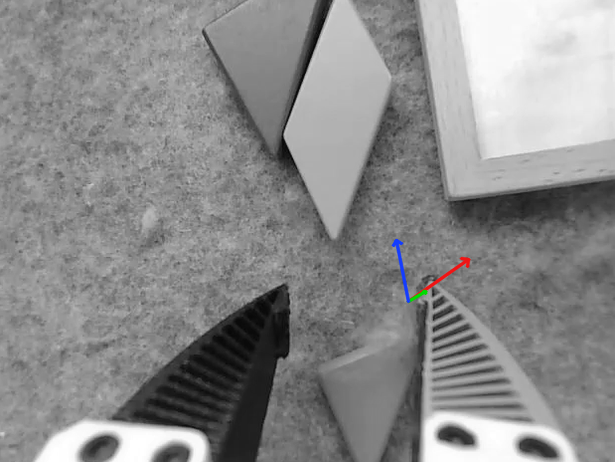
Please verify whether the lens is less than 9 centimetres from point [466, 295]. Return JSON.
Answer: {"value": false}
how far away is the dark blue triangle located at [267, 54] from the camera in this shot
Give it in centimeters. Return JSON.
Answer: {"value_cm": 12.9}
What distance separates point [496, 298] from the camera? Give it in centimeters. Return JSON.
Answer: {"value_cm": 12.3}
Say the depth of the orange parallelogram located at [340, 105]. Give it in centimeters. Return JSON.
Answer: {"value_cm": 12.4}
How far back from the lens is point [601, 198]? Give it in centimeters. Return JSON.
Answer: {"value_cm": 12.1}
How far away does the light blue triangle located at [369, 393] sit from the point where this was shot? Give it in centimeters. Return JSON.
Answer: {"value_cm": 12.0}
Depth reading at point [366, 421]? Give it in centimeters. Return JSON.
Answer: {"value_cm": 12.0}
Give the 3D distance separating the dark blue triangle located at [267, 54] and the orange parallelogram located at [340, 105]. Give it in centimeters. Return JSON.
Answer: {"value_cm": 2.7}
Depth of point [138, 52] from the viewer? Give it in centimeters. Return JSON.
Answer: {"value_cm": 14.7}
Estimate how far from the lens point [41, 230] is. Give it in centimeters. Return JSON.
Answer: {"value_cm": 14.7}
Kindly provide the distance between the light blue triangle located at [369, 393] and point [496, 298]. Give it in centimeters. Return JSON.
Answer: {"value_cm": 4.3}
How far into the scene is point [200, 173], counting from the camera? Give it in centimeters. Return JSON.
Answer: {"value_cm": 14.0}
